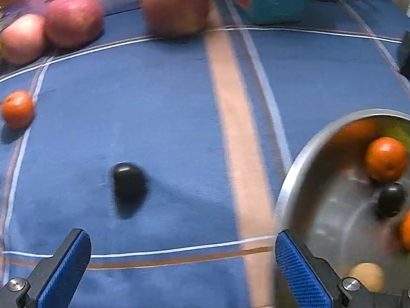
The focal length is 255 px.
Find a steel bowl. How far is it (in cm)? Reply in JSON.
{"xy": [290, 185], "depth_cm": 14.2}
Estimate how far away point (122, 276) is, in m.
0.158
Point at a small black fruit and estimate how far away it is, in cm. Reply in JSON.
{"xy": [128, 180], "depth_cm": 17.0}
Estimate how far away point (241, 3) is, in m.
0.268
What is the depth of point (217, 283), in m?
0.150
